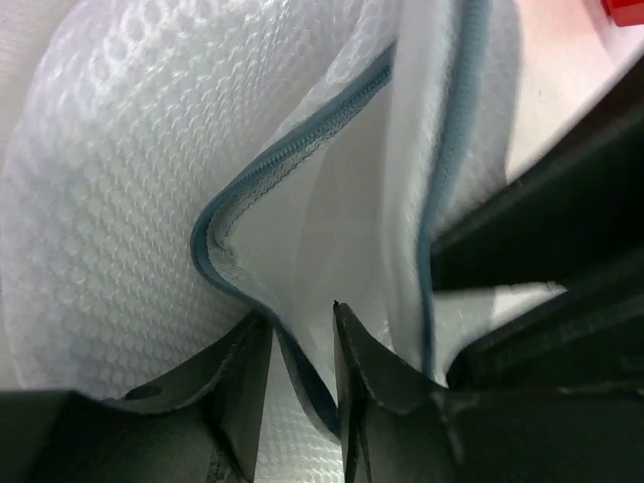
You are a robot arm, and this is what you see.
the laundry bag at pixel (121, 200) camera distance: 4.4 inches
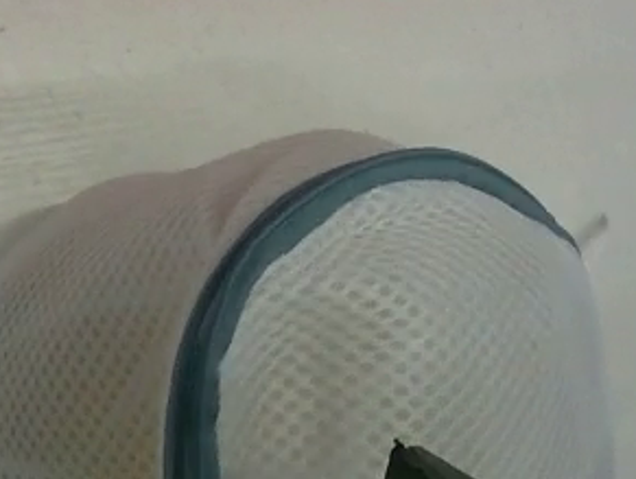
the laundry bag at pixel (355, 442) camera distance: 6.9 inches
